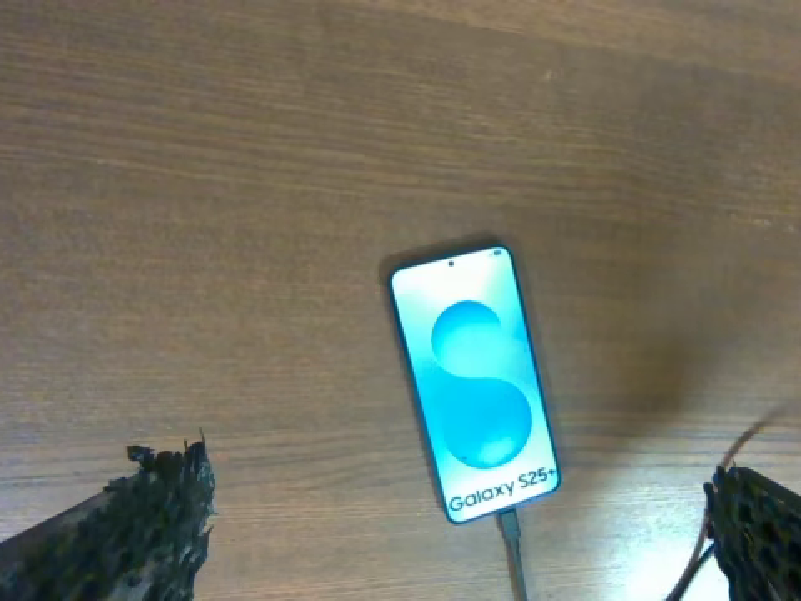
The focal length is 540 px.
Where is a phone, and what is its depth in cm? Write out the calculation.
Position in the image: (458, 299)
Edges: (447, 256), (505, 508)
Span in pixels = √((505 − 447)² + (508 − 256)²) = 259 px
Actual span ≈ 15.7 cm
Depth = focal length × actual span ÷ span in pixels = 540 × 15.7 ÷ 259 = 32.7 cm
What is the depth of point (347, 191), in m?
0.31
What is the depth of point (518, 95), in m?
0.33
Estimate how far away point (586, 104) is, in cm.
34.4
